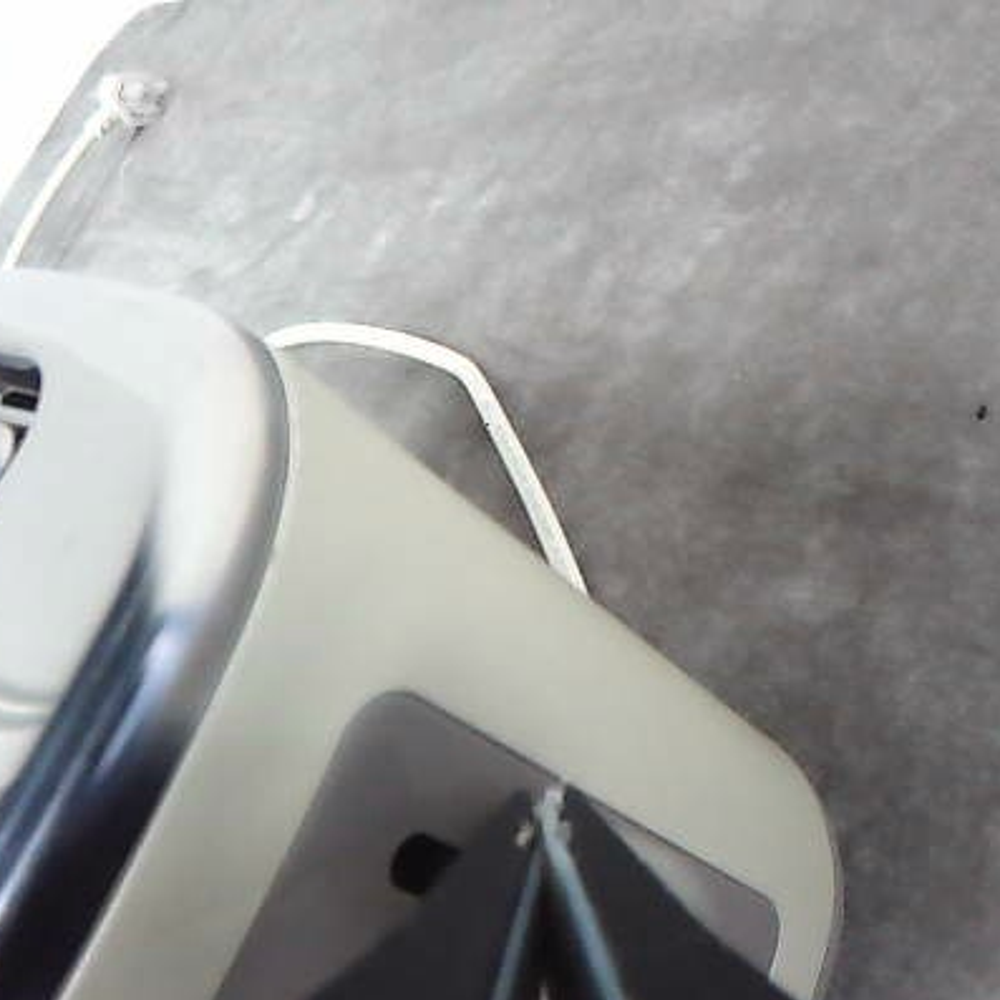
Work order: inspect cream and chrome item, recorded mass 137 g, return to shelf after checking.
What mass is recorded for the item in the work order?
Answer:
The recorded mass is 137 g.
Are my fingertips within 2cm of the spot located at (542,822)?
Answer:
Yes.
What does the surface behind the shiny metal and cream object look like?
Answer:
It is a mottled grey surface.
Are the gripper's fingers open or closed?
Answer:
The gripper looks closed, with its tips together.
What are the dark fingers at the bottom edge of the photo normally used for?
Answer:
Gripping and picking things up
